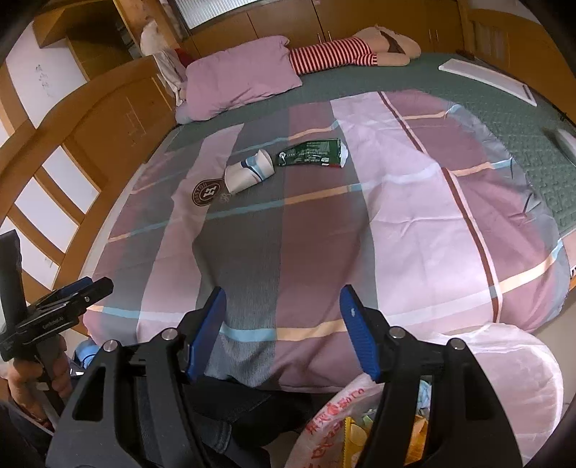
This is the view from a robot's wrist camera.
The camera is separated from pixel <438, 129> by 346mm.
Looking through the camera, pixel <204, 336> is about 81mm away.
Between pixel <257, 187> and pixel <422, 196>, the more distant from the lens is pixel <257, 187>.
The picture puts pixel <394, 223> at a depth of 260mm.
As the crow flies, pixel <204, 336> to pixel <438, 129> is 517mm.
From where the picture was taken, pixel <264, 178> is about 389mm away.
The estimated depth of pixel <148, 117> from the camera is 743mm.
